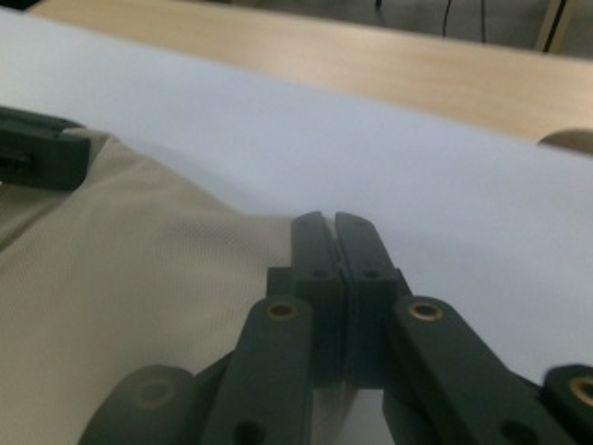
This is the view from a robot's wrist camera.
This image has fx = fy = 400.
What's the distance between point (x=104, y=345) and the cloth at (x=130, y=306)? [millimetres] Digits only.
14
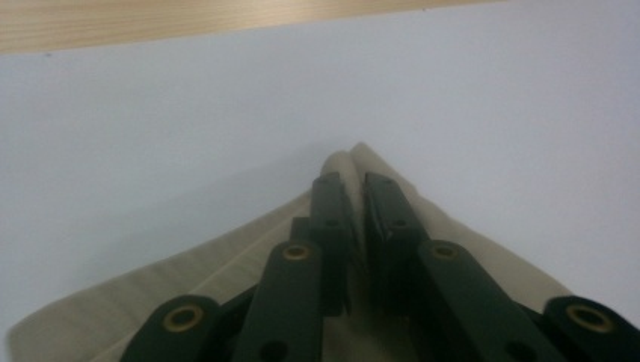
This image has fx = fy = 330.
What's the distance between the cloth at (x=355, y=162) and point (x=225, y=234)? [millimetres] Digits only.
58
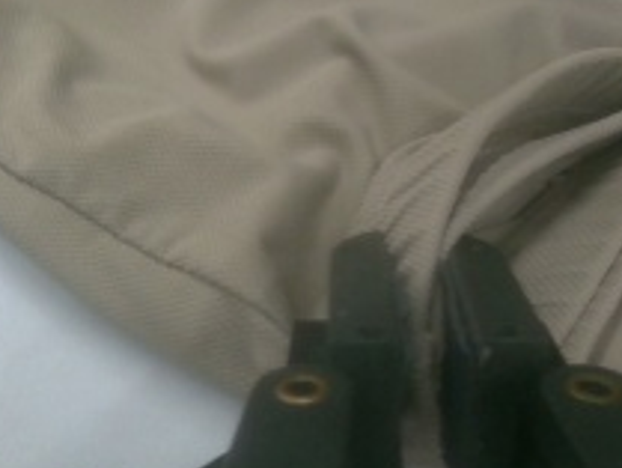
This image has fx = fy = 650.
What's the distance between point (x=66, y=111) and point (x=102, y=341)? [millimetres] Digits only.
46
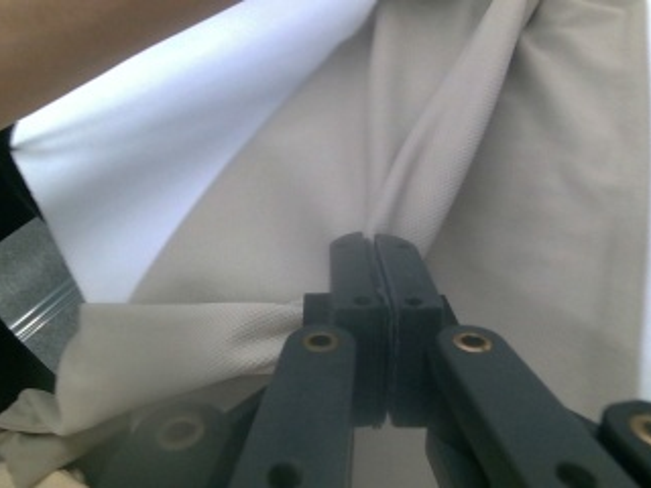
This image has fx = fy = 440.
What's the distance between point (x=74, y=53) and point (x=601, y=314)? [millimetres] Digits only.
227
